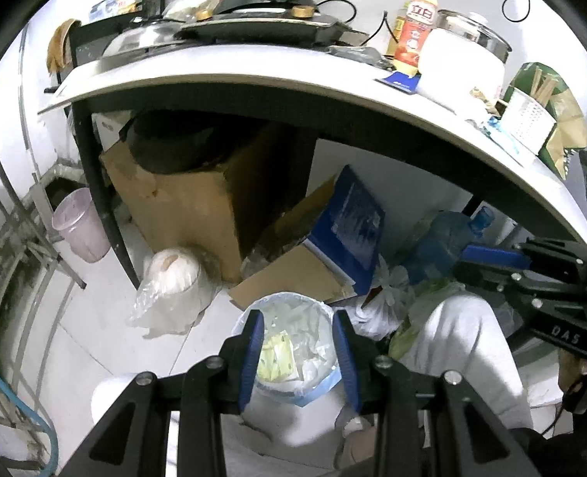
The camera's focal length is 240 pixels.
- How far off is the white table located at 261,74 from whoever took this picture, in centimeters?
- The depth is 16.6 cm.
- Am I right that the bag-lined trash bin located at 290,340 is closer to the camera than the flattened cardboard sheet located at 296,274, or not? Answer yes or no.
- no
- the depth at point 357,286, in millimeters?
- Close to 459 mm.
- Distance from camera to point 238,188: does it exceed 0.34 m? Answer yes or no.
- yes
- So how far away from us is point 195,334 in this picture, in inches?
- 26.8 in, roughly.
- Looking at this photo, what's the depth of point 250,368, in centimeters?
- The depth is 8.1 cm.
